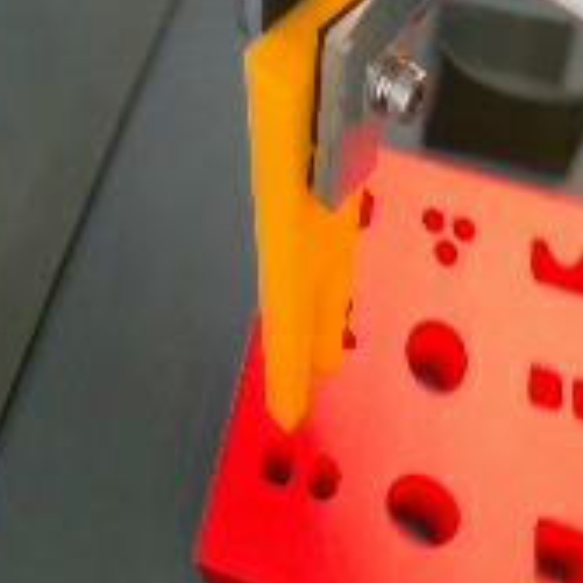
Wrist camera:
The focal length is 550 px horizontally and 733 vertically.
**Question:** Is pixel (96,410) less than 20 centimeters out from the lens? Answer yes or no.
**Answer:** No.

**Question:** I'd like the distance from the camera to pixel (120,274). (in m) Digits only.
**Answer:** 0.394

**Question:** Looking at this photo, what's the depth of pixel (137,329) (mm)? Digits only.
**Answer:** 377

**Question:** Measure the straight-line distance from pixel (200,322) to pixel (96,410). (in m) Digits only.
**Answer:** 0.081

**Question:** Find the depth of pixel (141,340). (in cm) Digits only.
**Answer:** 37.4

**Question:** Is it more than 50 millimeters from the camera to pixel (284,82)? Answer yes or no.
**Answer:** Yes.

